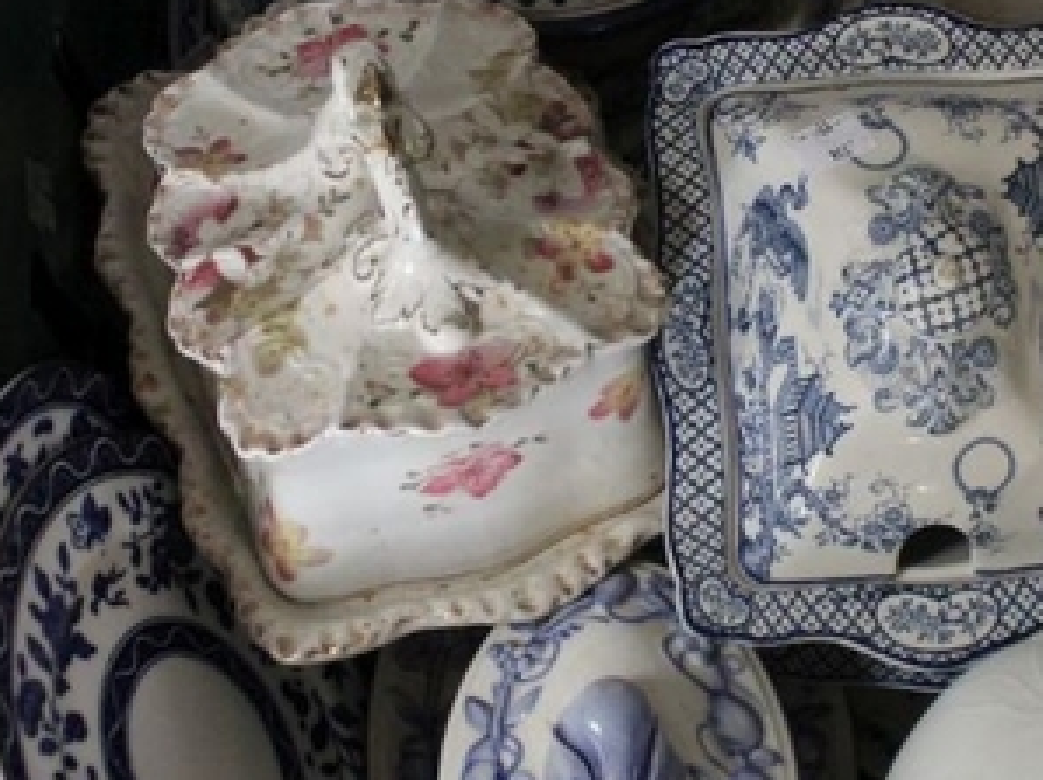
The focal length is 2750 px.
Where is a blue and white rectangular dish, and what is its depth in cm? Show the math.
Pixel: (915, 341)
Opposite edges: (887, 5), (936, 683)
Apparent size = √((936 - 887)² + (683 - 5)²) = 680 px
True size ≈ 21.7 cm
Depth = focal length × true size / apparent size = 2750 × 21.7 / 680 = 87.8 cm
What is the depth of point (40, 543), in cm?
82.3
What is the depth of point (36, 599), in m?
0.814
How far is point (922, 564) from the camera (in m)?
0.879
